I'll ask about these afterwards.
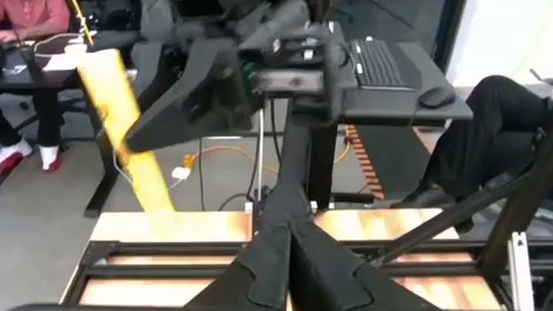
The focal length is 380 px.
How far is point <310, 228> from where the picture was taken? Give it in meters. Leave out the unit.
0.09
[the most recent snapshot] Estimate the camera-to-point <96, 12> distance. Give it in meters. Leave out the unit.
3.04
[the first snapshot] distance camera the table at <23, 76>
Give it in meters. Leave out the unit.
1.59
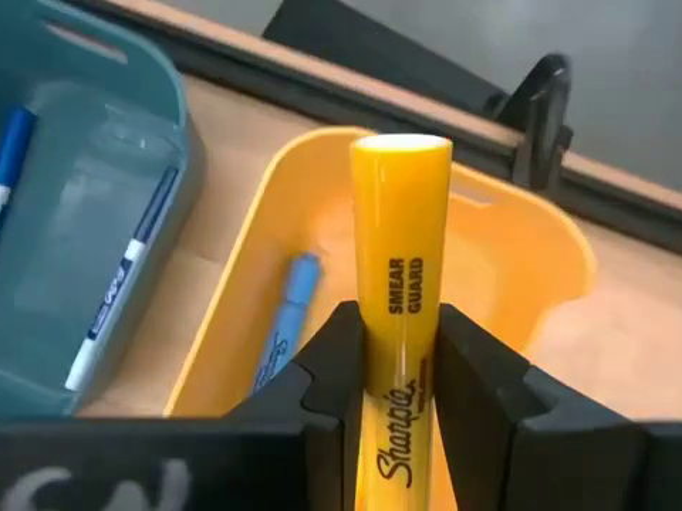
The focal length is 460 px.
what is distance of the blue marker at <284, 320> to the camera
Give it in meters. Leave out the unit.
0.25
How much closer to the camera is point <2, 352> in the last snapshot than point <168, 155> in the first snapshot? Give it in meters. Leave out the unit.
2.11
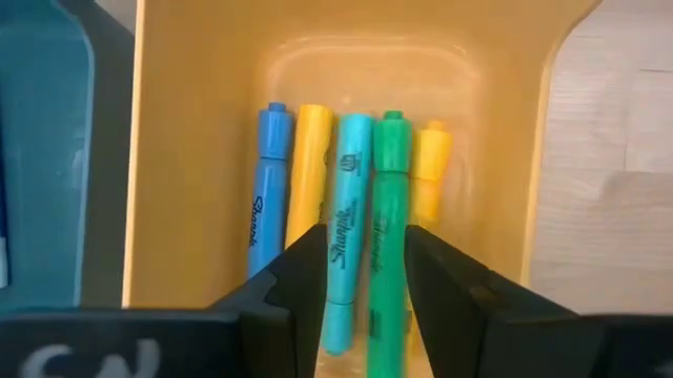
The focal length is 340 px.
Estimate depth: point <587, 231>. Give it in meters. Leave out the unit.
0.16
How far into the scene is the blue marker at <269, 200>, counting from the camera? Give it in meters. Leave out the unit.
0.17
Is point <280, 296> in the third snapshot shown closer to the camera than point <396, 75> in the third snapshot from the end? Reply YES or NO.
YES
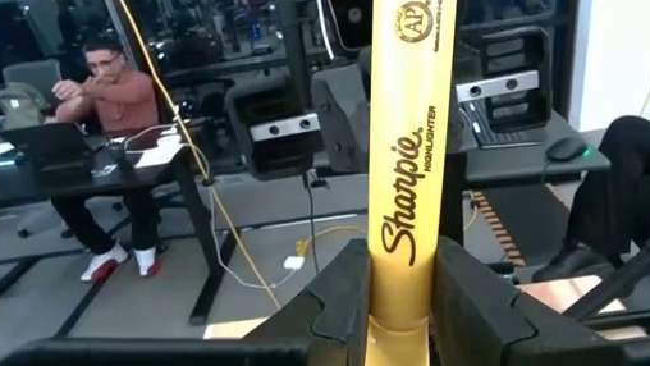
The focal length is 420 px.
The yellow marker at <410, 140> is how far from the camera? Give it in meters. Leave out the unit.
0.08
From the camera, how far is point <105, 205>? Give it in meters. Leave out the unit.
3.03
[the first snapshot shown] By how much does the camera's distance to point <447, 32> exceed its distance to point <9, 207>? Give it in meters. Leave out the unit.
1.25
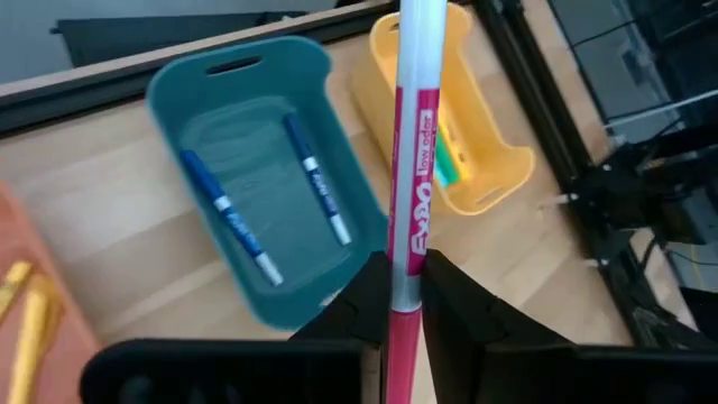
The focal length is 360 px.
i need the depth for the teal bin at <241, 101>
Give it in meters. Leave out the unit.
0.32
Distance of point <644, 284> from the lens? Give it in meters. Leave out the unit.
0.53
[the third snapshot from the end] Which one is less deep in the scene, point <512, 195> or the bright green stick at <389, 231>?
point <512, 195>
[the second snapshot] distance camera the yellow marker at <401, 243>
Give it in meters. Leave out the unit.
0.08
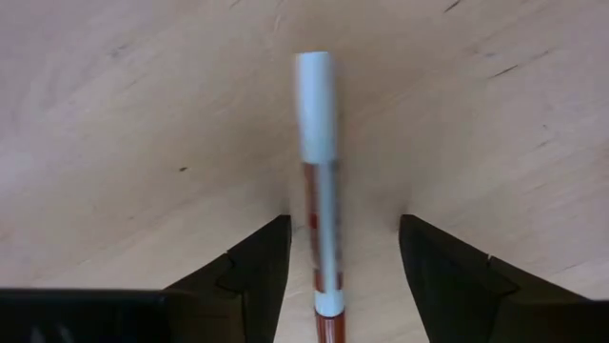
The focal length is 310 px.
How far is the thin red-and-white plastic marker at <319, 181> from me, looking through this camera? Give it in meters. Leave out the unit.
0.10
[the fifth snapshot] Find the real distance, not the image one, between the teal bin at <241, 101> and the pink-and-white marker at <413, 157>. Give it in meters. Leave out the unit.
0.28
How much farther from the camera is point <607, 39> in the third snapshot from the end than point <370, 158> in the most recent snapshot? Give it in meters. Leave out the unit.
2.53
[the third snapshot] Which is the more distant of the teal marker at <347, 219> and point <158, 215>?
teal marker at <347, 219>
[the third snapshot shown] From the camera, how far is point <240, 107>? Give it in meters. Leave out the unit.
0.17
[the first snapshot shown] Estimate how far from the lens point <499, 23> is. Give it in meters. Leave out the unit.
2.82
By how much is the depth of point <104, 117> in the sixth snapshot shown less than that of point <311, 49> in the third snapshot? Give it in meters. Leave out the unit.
0.09
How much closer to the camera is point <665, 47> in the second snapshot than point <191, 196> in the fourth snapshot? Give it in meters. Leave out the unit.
1.02
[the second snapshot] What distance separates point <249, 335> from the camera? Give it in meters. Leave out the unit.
0.24
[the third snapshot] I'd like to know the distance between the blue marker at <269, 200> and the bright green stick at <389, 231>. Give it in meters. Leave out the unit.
0.06
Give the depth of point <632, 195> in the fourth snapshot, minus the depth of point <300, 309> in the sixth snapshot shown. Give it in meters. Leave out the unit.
0.98
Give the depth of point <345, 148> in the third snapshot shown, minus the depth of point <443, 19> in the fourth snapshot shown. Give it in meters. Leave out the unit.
0.08
